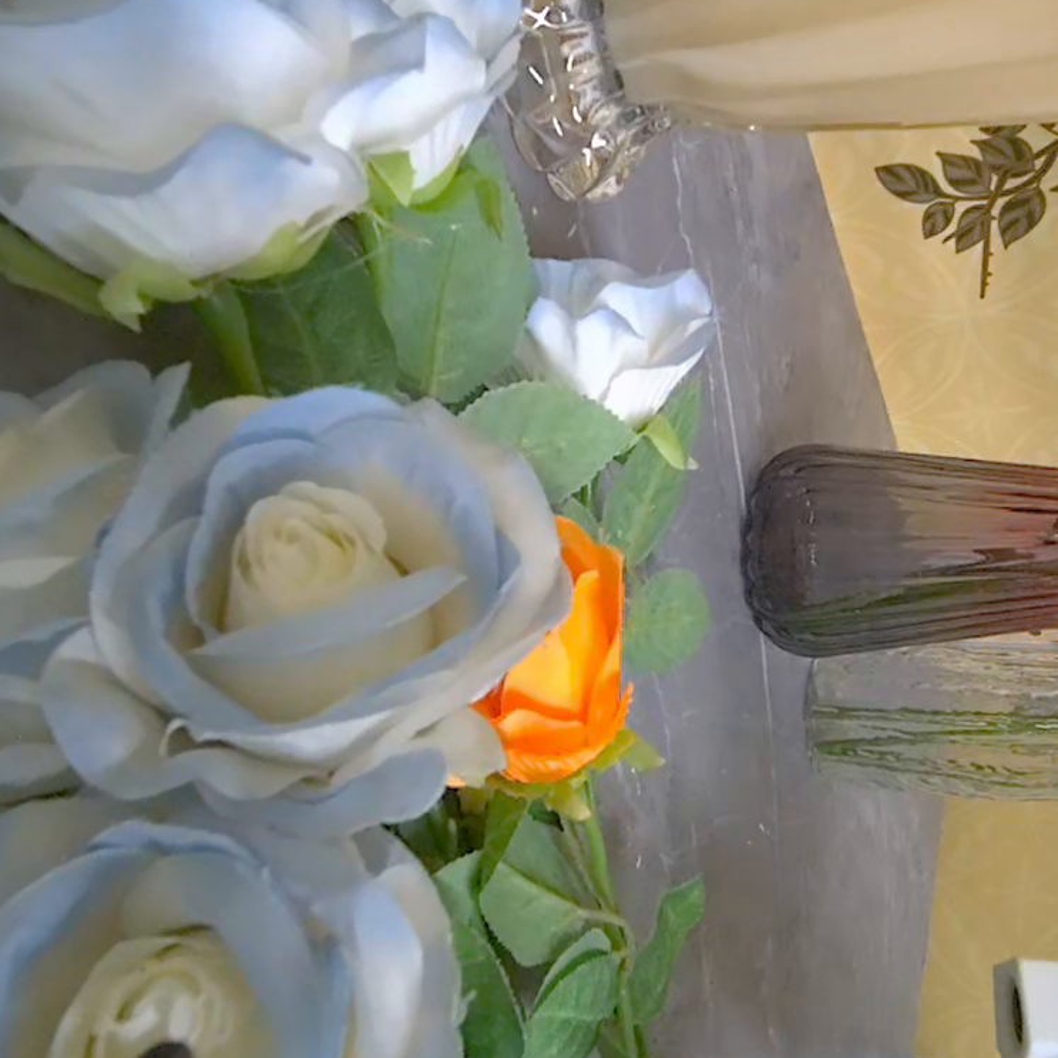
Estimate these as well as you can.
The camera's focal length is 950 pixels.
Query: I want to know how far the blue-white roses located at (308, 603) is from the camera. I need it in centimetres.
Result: 14.9 cm.
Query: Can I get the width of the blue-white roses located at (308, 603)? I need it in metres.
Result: 0.062 m.
